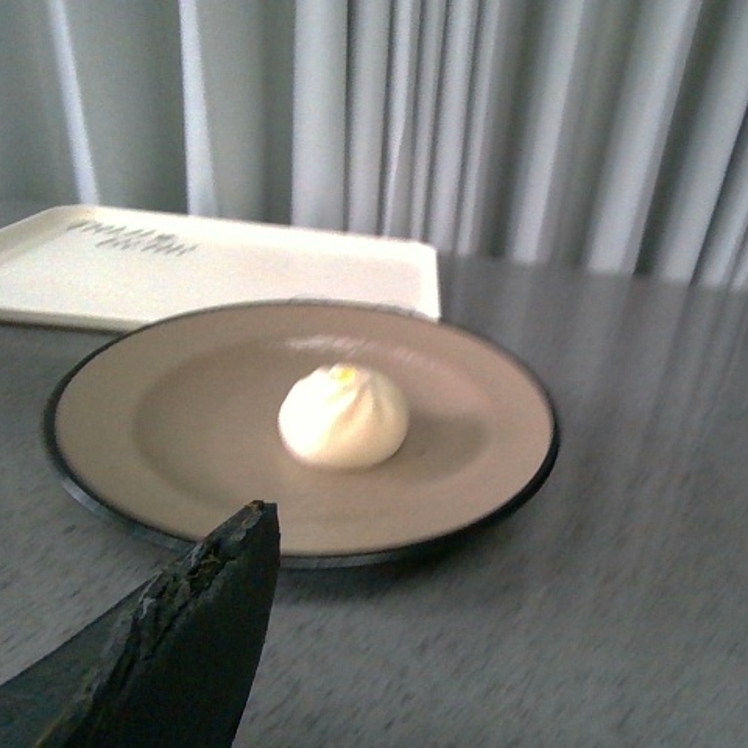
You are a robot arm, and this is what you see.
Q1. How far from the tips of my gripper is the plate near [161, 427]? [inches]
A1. 9.1

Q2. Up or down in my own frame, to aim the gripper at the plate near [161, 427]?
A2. down

